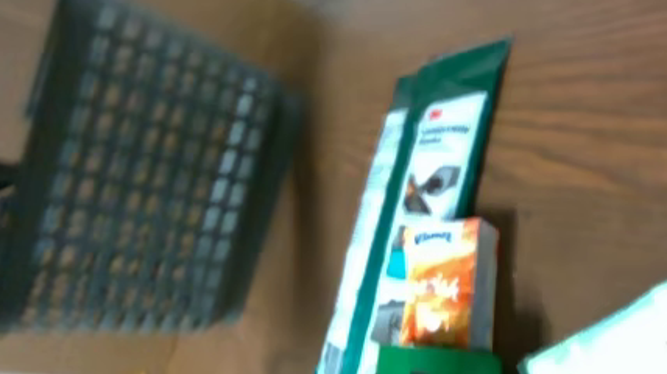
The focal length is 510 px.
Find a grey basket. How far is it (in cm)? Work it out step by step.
Position in the image: (134, 220)
Opposite edges: (26, 152), (268, 218)
Apparent size = sqrt((268 - 26)**2 + (218 - 152)**2) = 251 px
Real size ~ 26.5 cm
Distance = focal length * real size / apparent size = 510 * 26.5 / 251 = 53.8 cm
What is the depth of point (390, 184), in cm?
38.9
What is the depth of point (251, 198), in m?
0.64
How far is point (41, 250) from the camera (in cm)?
51.3
